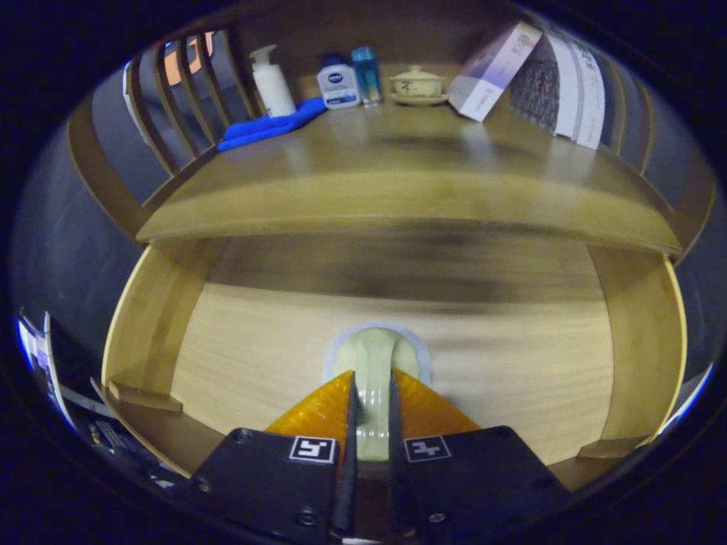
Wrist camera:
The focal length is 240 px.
Query: Find the open drawer and give the pixel.
Result: column 260, row 356
Query: Between pixel column 297, row 249 and pixel column 431, row 397, what's the distance, in centimetres? No need to be exact. Answer in a sentence.
Result: The distance is about 24 centimetres.
Query: Find the distance between pixel column 210, row 333 and the camera. Answer in centimetres. No need to be exact. Answer in a sentence.
Result: Pixel column 210, row 333 sits about 24 centimetres away.
Query: Give me the depth of the blue cloth. Answer in centimetres. No need to be exact. Tell me briefly.
Result: Roughly 26 centimetres.
